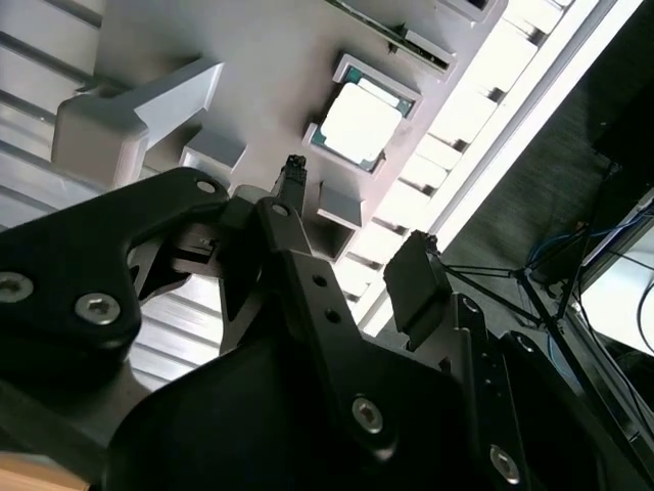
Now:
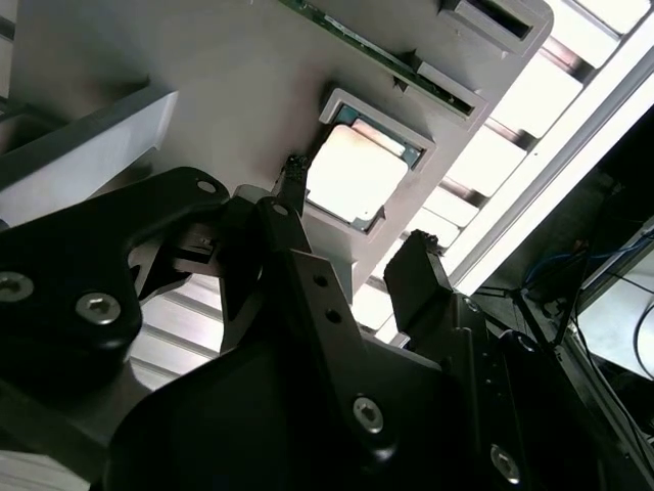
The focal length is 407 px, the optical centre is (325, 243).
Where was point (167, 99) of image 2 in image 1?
[214, 69]
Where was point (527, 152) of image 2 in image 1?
[498, 104]
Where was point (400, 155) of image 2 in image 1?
[395, 106]
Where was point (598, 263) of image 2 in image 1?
[597, 240]
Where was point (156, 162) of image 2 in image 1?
[205, 121]
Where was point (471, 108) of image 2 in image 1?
[447, 65]
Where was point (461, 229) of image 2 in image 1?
[448, 172]
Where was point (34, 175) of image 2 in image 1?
[150, 101]
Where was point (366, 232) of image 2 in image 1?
[371, 172]
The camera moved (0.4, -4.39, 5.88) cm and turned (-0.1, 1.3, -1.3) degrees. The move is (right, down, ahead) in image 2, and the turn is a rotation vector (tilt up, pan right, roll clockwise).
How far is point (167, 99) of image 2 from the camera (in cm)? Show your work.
Same point in image 1: (214, 69)
Lens distortion: small
Without the rotation = (214, 69) rotated by (0.1, -1.3, 1.3) degrees = (208, 64)
Parallax in x = 208 - 167 = 41 px
Pixels from centre = 208 - 325 = -117 px
Depth = (focal length * move right - pixels from centre * move ahead) / parallax = (407 * 0.4 - (-117) * 5.88) / 41 = (162.8 - (-687.96)) / 41 = 850.76 / 41 = 20.8 cm
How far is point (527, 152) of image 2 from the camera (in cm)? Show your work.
Same point in image 1: (498, 104)
Lens distortion: small
Without the rotation = (498, 104) rotated by (0.1, -1.3, 1.3) degrees = (490, 108)
Parallax in y = 108 - 152 = -44 px
Pixels from centre = 108 - 243 = -135 px
Depth = (focal length * move down - pixels from centre * move ahead) / parallax = (407 * (-4.39) - (-135) * 5.88) / (-44) = (-1786.73 - (-793.8)) / (-44) = -992.93 / (-44) = 22.6 cm
